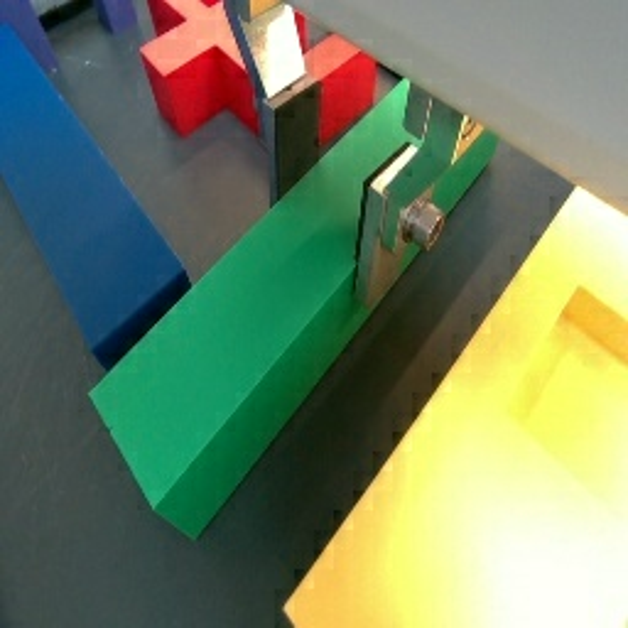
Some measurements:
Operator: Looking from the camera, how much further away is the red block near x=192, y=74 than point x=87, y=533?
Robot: It's 7.8 centimetres deeper.
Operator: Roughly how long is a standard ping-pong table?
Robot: About 2.74 metres (9 feet)
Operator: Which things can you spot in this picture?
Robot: Green, blue, red, yellow and purple blocks, and gripper fingers
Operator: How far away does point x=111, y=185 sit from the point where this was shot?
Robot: 15.8 centimetres, roughly.
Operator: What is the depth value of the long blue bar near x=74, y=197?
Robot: It's 15.6 centimetres away.
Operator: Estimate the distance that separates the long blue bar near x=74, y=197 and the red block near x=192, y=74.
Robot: The distance is about 9.2 centimetres.
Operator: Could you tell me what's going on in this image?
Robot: Metal gripper fingers are positioned on either side of a green bar, with other colourful blocks lying around it on a dark surface.
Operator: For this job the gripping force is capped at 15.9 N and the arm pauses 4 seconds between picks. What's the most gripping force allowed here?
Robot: 15.9 N
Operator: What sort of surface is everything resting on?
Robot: A flat, dark grey surface
